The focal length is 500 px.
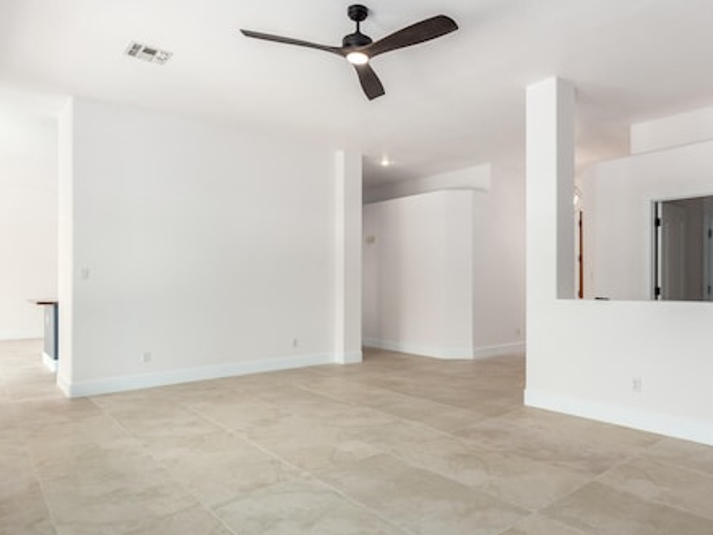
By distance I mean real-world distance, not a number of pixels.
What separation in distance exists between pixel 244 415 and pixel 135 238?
8.20 ft

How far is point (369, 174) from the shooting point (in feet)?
29.3

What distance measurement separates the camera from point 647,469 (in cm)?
299

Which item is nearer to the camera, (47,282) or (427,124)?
(427,124)

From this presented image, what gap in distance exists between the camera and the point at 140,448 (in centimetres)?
374

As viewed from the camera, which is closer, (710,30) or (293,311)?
(710,30)

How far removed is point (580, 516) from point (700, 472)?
1150mm

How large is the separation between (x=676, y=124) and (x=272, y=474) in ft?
17.7

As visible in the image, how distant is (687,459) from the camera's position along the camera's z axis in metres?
3.13

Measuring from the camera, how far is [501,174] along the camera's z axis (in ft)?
26.3

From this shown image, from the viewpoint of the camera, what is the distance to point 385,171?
8618mm

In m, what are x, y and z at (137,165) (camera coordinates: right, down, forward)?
(-2.37, -1.11, 5.78)

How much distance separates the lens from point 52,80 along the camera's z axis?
16.1 feet

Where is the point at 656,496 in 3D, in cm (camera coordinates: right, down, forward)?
(169, 129, 259)

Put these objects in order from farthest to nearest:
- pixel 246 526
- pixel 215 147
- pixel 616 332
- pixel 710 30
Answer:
pixel 215 147
pixel 616 332
pixel 710 30
pixel 246 526

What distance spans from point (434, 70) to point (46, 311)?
647 cm

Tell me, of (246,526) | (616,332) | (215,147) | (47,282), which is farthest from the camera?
(47,282)

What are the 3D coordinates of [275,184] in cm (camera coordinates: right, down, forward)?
(-104, -109, 679)

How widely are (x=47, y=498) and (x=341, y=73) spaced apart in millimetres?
3708

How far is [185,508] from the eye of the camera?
2.72 metres

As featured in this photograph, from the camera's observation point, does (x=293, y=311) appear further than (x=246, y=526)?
Yes

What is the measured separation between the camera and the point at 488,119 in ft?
18.5

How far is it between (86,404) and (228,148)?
3.24m
